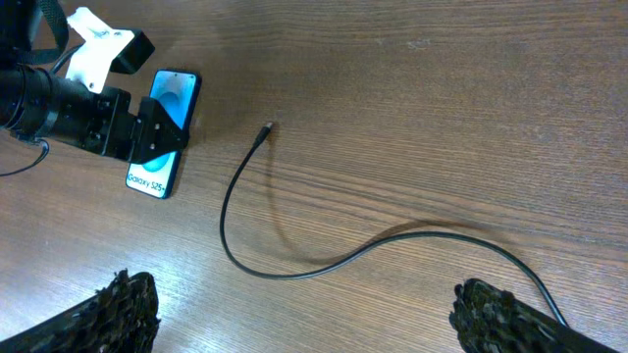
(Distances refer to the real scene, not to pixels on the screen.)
Distance of point 545,267 relative to point 415,188? Answer: 11.2 centimetres
What depth does the camera see point 432,19 at? Answer: 29.9 centimetres
Along the viewing direction, how far away is point 455,167? Answer: 27.4 centimetres
